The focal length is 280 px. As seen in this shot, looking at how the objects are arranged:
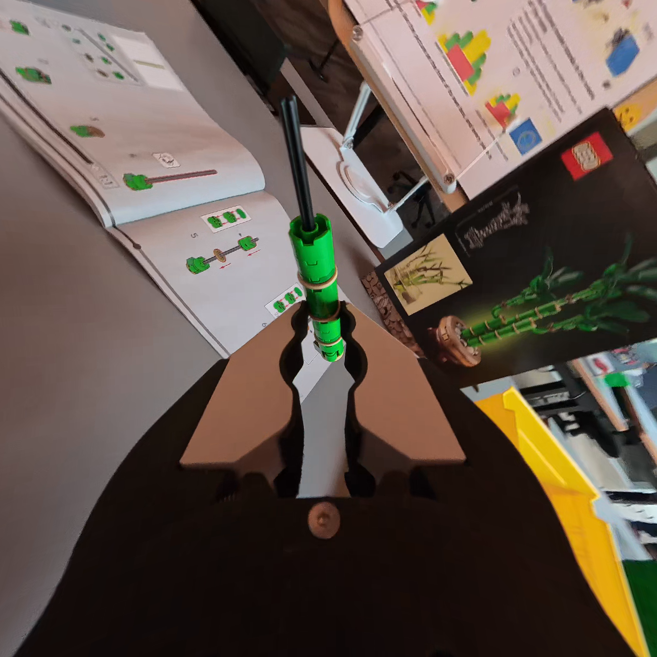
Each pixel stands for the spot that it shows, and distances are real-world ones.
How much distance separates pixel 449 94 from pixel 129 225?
36.4 cm

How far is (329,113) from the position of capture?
241.6cm

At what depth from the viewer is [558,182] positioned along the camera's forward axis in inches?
9.33

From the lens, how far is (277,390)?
0.272ft

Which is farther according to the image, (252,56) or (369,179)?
(369,179)

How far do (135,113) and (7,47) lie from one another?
0.249ft

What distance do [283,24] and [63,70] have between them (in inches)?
134.44

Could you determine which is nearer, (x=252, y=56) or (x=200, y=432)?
(x=200, y=432)

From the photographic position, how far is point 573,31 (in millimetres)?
280

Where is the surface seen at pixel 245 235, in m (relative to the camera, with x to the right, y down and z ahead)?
(-0.082, -0.092, 0.272)

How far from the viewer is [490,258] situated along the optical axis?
28.4 cm

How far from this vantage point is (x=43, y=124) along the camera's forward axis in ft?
0.63

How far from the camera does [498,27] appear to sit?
29.2 centimetres

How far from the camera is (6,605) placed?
0.372 feet

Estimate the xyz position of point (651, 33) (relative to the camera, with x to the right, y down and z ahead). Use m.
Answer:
(0.313, -0.287, 0.268)

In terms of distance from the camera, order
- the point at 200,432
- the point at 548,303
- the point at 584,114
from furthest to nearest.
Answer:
the point at 584,114, the point at 548,303, the point at 200,432

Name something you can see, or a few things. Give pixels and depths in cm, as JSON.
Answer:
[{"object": "green bamboo stalk", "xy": [316, 270], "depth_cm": 10.9}, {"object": "black axle", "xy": [297, 160], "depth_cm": 7.9}]
